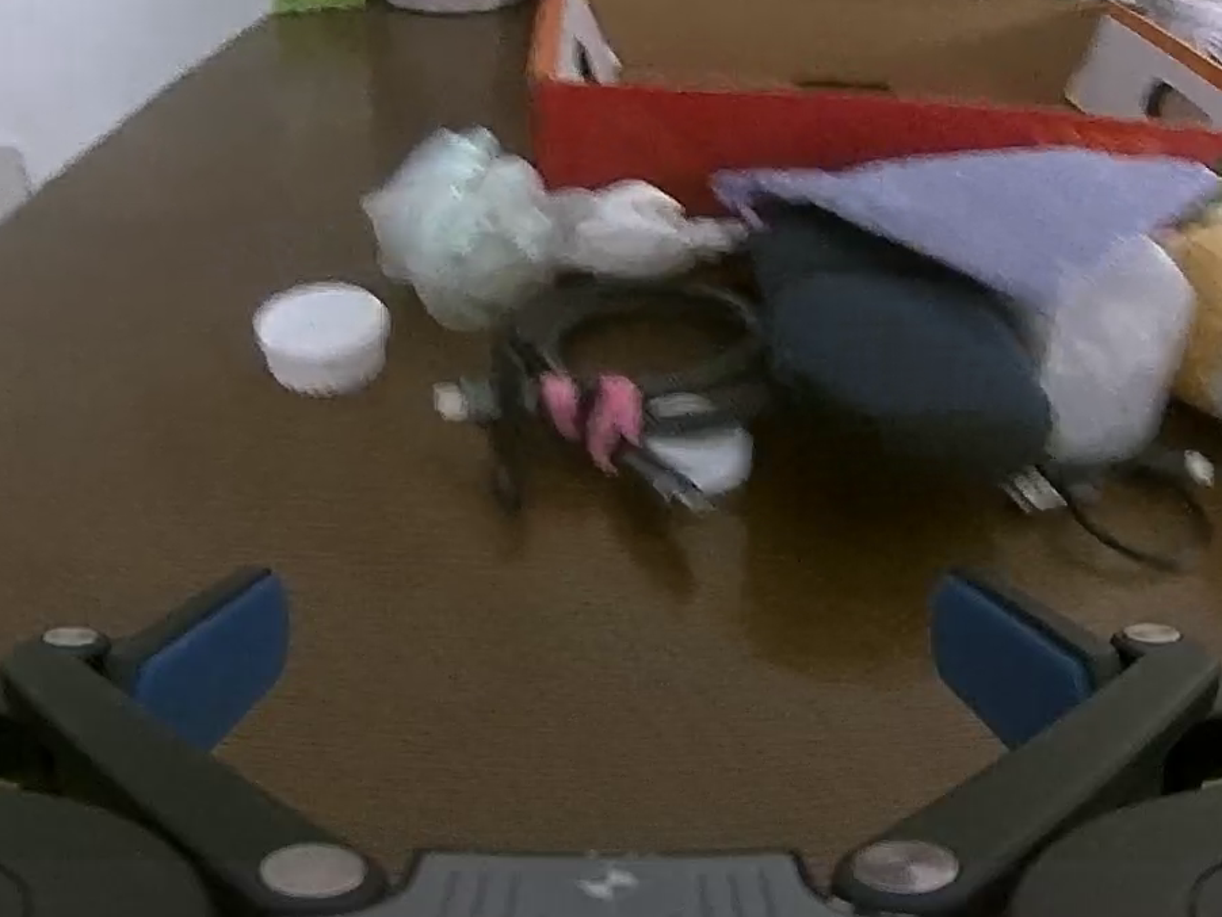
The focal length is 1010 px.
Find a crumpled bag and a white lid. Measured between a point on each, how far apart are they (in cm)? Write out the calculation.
Crumpled bag: pixel (473, 233), depth ≈ 30.7 cm
White lid: pixel (321, 337), depth ≈ 30.3 cm
Gap in the image plane ≈ 5.7 cm
Depth gap = 30.7 - 30.3 = 0.4 cm
Distance = √(gap in the image plane² + depth gap²) = √(5.7² + 0.4²) = 5.7 cm
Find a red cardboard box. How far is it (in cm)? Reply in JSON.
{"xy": [893, 132], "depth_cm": 34.6}
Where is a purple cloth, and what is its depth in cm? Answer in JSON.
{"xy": [974, 206], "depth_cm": 27.2}
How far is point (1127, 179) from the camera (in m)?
0.270
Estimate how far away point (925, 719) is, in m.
0.207
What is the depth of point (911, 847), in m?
0.061
